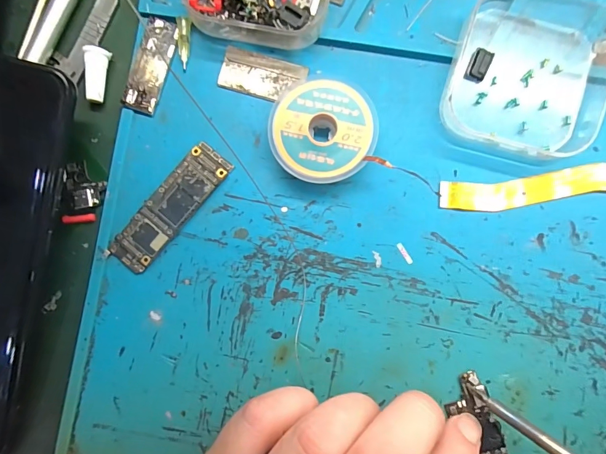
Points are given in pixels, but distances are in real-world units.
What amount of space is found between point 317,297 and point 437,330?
5.5 cm

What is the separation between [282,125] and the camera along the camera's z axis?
157 millimetres

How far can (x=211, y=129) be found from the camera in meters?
0.168

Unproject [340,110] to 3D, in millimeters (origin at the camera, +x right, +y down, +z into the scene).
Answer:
(16, -50, 158)

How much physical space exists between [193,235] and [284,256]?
0.042 metres

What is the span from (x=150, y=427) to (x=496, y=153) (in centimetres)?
19.7

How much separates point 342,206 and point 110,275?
0.358ft

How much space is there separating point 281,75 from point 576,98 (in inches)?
5.13

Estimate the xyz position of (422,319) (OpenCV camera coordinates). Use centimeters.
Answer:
(5.3, 4.1, 16.3)

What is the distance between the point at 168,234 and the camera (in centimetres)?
16.0

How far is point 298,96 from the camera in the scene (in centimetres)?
15.8

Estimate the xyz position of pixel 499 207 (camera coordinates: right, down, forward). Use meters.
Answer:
(0.087, -0.008, 0.167)

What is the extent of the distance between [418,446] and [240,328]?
8.3cm

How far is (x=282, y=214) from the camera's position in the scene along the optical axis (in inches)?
6.52

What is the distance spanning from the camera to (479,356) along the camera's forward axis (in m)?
0.162

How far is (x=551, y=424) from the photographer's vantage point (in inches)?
6.25

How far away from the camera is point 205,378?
15.8cm

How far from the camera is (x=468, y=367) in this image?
6.33 inches
